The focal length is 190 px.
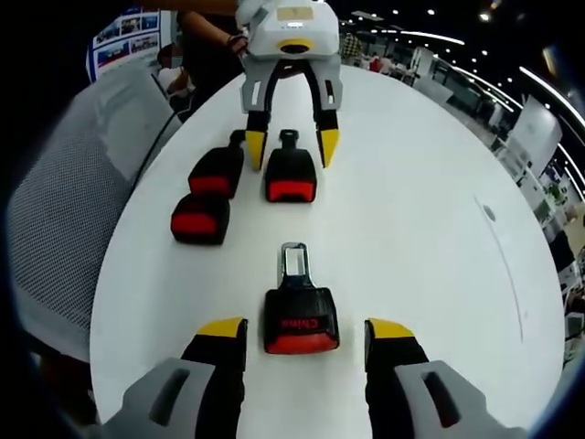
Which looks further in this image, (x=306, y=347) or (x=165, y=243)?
(x=165, y=243)

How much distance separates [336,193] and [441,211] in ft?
0.527

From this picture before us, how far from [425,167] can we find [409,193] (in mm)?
106

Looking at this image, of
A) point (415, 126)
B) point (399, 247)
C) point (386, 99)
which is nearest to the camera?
point (399, 247)

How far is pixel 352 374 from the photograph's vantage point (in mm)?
114

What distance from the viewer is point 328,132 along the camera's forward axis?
194 mm

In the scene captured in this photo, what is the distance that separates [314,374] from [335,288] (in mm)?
74

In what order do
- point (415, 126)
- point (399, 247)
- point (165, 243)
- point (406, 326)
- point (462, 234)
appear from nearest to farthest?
point (406, 326)
point (165, 243)
point (399, 247)
point (462, 234)
point (415, 126)

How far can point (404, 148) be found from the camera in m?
0.313

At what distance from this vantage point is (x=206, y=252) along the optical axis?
163 millimetres

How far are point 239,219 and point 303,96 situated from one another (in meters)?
0.412

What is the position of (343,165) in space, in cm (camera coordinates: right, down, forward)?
(6.1, -8.5, 25.3)

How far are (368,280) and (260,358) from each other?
113mm

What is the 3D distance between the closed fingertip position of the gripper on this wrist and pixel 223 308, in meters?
0.065

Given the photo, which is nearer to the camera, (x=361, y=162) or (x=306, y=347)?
(x=306, y=347)

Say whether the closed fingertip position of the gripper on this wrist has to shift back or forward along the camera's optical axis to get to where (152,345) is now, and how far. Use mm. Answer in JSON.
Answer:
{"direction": "back", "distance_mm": 19}

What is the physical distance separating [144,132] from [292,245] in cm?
33.4

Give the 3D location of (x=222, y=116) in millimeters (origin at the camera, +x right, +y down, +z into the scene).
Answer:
(-156, -225, 328)

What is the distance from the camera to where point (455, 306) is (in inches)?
5.75

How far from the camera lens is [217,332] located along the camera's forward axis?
0.261 ft

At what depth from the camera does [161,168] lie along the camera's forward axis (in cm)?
22.8

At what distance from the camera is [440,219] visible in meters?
0.214

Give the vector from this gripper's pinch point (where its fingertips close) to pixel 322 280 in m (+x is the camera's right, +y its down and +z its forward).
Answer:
(0.016, -0.017, 0.034)

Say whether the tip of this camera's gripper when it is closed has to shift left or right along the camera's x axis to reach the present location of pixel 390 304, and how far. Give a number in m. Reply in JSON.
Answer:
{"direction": "right", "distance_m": 0.078}

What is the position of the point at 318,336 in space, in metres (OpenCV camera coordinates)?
(0.012, 0.069, 0.108)

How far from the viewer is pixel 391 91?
65.6 centimetres

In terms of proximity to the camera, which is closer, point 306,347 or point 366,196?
point 306,347
